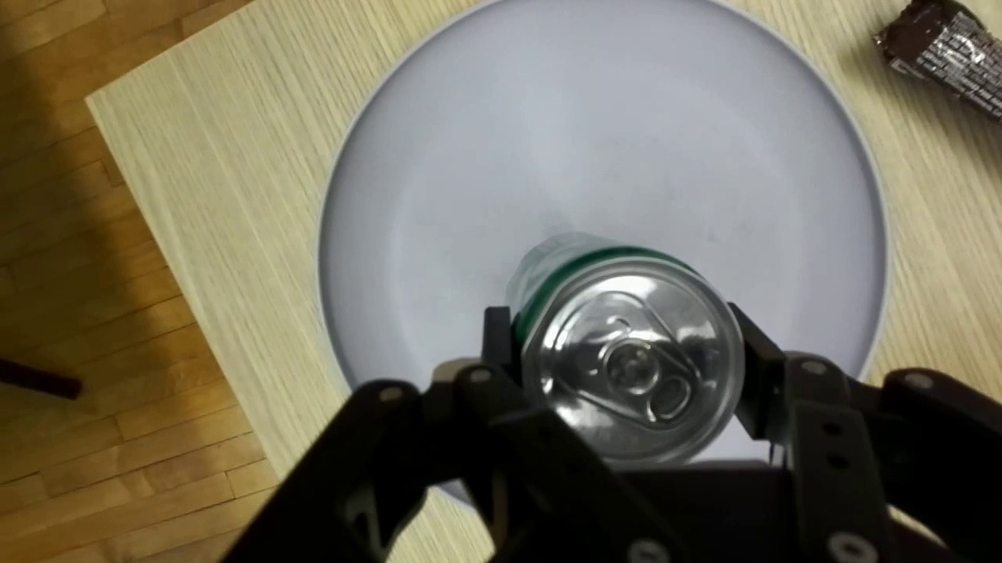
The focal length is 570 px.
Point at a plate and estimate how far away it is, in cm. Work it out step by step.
Pixel: (625, 116)
Endpoints: (328, 196), (874, 183)
Apparent size = √((874 − 328)² + (196 − 183)²) = 546 px
True size ≈ 25.5 cm
Depth = focal length × true size ÷ apparent size = 570 × 25.5 ÷ 546 = 26.6 cm
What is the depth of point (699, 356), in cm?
14.2
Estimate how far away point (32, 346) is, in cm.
128.1
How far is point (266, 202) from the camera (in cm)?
30.0
